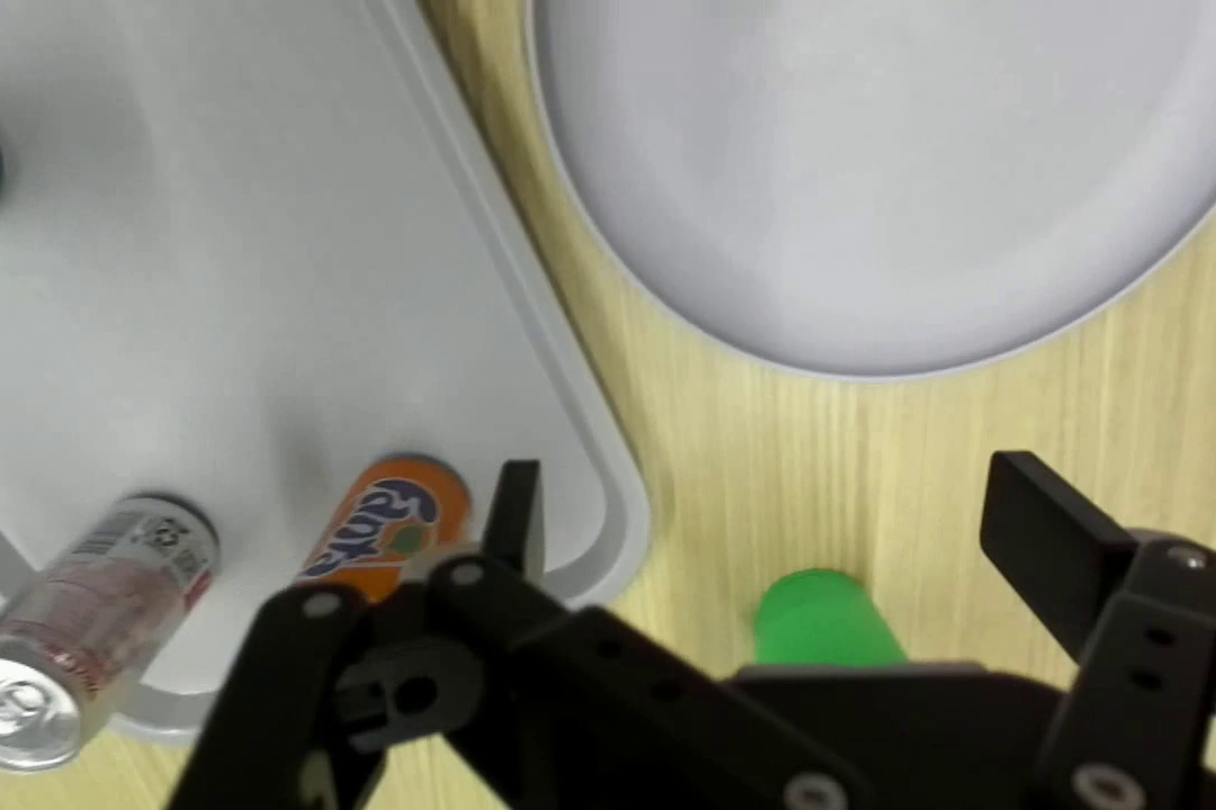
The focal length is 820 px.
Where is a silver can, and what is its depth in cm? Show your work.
Pixel: (89, 631)
Endpoints: (29, 580), (135, 685)
Apparent span = sqrt((135 - 29)^2 + (685 - 580)^2) = 149 px
Real span ≈ 5.5 cm
Distance from the camera = focal length * real span / apparent span = 820 * 5.5 / 149 = 30.3 cm
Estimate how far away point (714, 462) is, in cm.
36.3
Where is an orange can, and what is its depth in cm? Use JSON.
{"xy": [387, 528], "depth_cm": 30.6}
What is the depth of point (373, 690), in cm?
10.1
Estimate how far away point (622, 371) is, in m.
0.347
